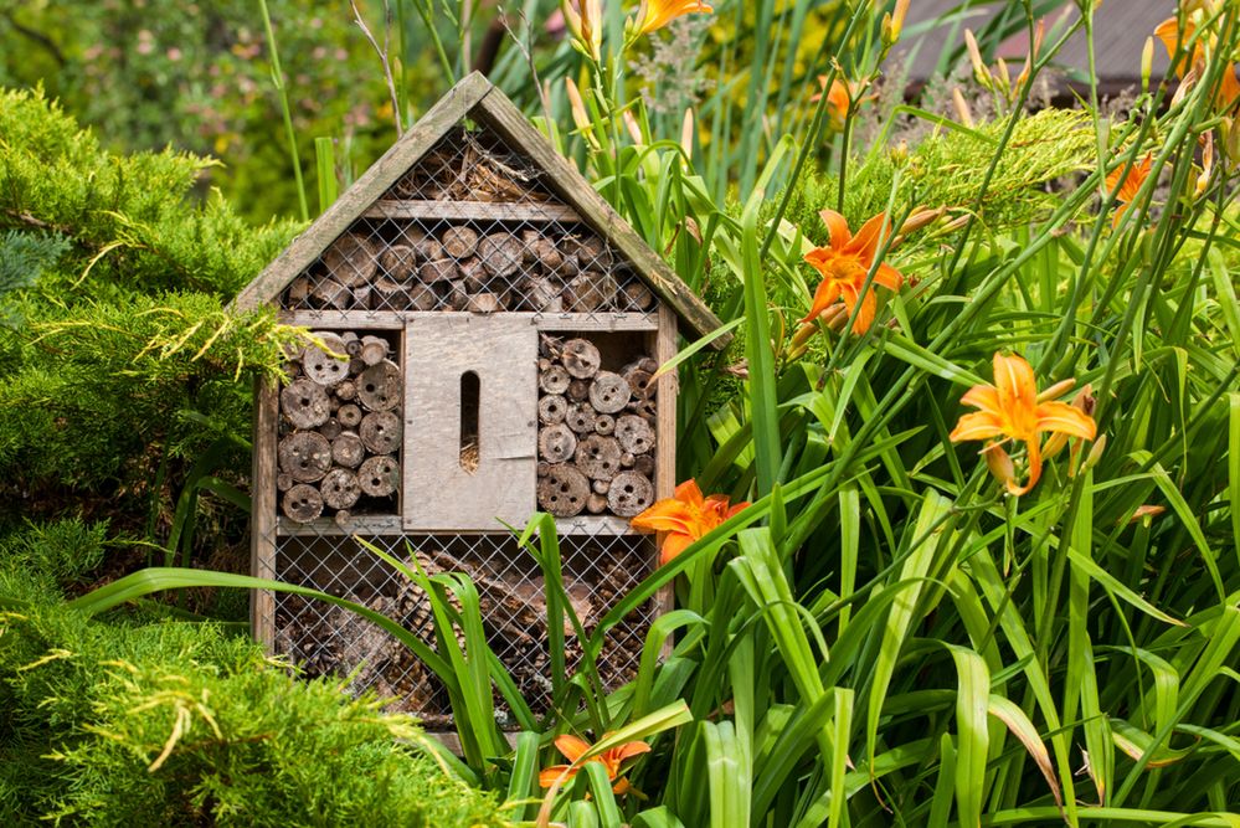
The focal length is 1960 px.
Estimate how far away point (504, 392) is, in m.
1.67
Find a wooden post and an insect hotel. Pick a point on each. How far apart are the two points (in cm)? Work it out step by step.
Wooden post: pixel (664, 435), depth: about 170.1 cm
Insect hotel: pixel (463, 402), depth: about 173.7 cm
Gap in the image plane: about 17.9 cm
Depth gap = 173.7 - 170.1 = 3.6 cm
Straight-line distance = sqrt(gap in the image plane^2 + depth gap^2) = sqrt(17.9^2 + 3.6^2) = 18.3 cm
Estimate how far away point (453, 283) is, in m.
1.67
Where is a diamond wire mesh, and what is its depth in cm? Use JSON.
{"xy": [411, 610], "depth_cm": 168.1}
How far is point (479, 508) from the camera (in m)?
1.67
